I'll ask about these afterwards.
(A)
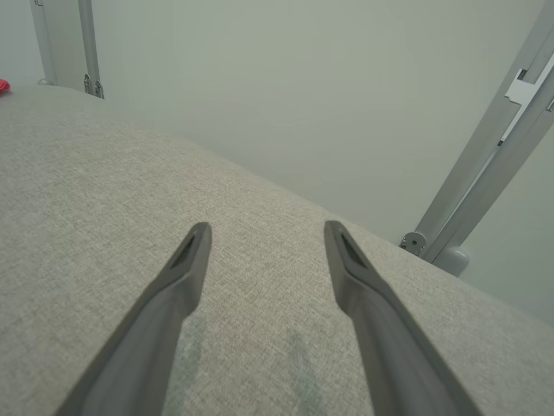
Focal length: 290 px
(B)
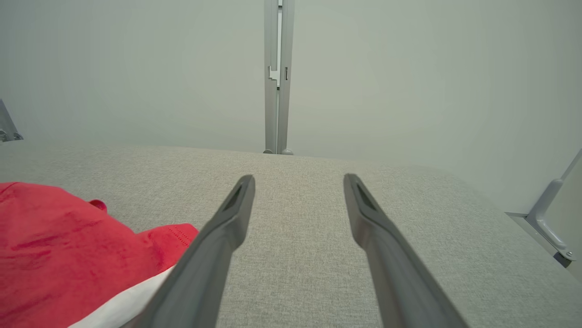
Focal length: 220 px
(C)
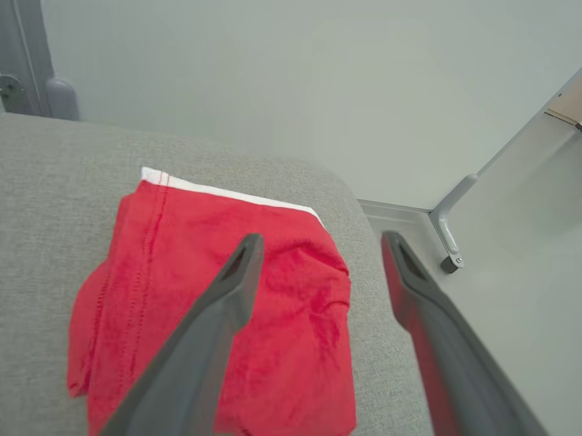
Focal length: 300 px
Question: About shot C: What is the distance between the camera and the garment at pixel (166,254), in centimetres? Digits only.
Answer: 17.4

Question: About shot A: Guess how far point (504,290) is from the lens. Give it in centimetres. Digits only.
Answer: 47.0

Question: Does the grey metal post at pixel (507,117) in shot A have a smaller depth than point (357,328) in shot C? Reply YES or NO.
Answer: NO

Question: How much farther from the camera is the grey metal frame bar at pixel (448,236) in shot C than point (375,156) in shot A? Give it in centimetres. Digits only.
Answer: 42.0

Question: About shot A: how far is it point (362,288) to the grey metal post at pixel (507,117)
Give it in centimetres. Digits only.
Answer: 43.9

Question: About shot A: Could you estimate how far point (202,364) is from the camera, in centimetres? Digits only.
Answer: 11.7

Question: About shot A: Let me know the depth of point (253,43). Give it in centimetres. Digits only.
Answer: 52.9

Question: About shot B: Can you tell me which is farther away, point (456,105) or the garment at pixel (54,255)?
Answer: point (456,105)

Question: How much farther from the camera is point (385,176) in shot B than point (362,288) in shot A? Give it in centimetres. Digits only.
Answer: 33.5

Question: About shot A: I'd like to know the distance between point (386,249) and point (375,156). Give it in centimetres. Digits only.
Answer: 28.8

